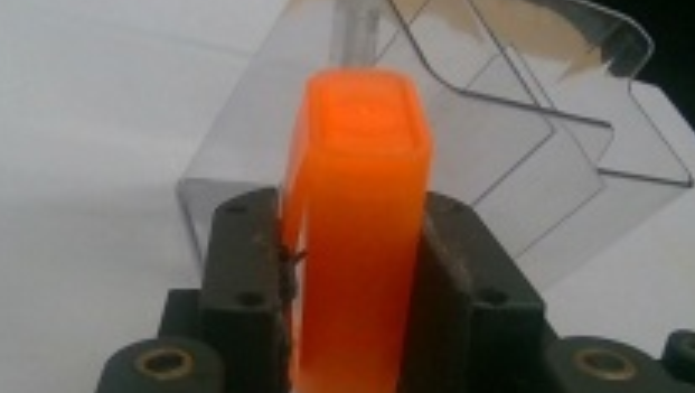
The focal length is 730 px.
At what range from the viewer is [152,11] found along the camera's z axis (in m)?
0.29

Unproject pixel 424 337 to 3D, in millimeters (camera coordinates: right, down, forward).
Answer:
(9, 17, 89)

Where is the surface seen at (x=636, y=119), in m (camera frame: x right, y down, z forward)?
(0.093, -0.025, 0.252)

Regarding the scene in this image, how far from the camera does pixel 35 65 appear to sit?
236 millimetres

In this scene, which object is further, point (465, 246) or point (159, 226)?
point (159, 226)

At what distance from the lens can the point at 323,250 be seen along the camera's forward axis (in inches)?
3.56

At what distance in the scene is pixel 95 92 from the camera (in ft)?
0.80

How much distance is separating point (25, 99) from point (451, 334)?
0.618 feet

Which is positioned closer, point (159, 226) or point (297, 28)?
point (297, 28)

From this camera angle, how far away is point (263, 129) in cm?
21.0

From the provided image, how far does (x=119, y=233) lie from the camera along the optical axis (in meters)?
0.21

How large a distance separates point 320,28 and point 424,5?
0.04m

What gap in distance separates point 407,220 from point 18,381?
0.12 m

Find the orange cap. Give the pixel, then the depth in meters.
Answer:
(357, 240), 0.090 meters

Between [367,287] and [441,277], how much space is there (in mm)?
11

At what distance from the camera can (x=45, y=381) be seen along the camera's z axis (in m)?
0.17

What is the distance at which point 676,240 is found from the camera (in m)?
0.43
